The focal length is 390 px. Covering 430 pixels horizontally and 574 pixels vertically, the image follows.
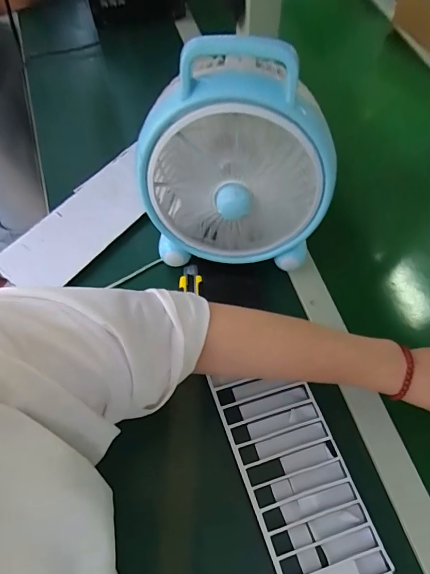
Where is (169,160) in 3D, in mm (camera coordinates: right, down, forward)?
(-46, -125, 438)

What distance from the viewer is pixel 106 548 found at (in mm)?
288

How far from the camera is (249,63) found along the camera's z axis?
38.6cm

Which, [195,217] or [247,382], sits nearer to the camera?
[247,382]

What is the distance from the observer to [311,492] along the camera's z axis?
0.379 m

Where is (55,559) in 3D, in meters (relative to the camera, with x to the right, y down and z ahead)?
(-0.106, 0.180, 0.236)

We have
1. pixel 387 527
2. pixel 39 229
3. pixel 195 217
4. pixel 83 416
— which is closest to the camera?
pixel 83 416

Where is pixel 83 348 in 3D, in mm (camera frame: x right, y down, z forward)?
(-97, 48, 292)

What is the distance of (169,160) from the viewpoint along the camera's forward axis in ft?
1.437

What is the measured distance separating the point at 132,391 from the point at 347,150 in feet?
4.061

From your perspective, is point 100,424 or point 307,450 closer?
point 100,424

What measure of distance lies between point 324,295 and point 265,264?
88mm

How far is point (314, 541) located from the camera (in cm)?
35.0

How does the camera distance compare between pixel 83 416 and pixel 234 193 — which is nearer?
pixel 83 416

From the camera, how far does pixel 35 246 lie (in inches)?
21.98

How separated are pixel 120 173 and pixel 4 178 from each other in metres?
0.557

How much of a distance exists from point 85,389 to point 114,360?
0.031 m

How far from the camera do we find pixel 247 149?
1.451 feet

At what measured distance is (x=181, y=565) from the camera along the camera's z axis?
0.365 m

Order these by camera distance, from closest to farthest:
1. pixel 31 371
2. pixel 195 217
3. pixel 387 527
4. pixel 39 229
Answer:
pixel 31 371, pixel 387 527, pixel 195 217, pixel 39 229

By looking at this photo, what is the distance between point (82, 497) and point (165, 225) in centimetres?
31.7

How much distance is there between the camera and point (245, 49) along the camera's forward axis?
369 mm

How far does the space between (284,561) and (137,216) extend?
1.553 ft
